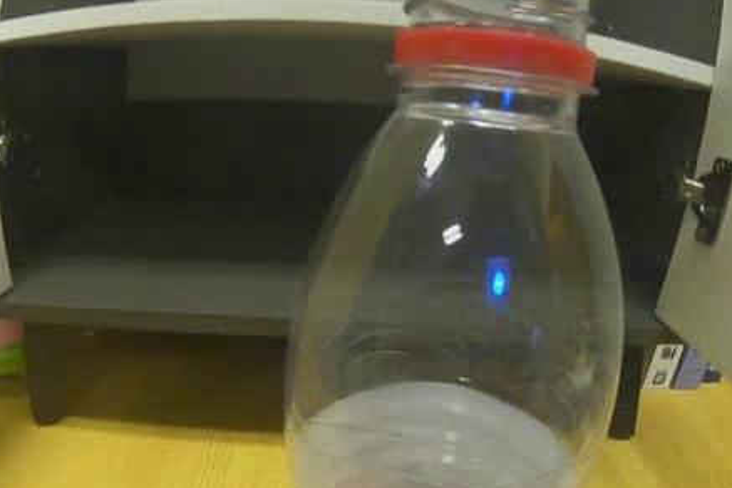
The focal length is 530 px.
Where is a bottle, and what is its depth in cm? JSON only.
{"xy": [456, 339], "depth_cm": 7.5}
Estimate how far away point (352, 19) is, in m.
0.243
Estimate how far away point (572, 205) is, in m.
0.076
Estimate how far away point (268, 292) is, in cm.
32.3
